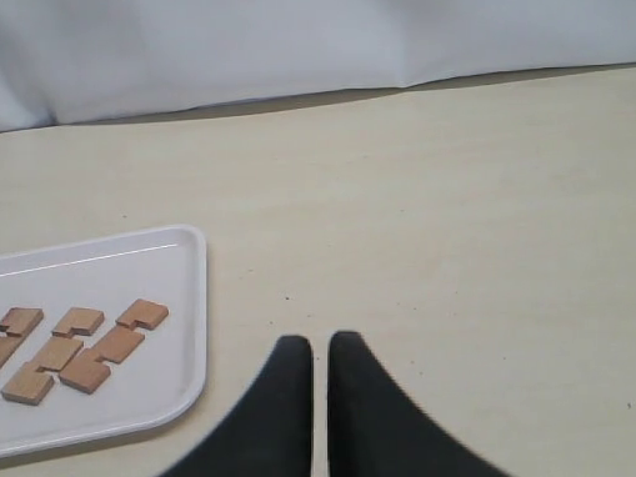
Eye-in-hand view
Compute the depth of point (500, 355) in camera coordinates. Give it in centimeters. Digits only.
35.4
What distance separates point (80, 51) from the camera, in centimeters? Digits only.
62.6
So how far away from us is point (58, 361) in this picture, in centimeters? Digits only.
37.4
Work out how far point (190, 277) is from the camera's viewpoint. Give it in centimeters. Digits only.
43.3
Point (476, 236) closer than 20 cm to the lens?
Nope.
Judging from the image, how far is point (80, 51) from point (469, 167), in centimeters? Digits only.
40.6
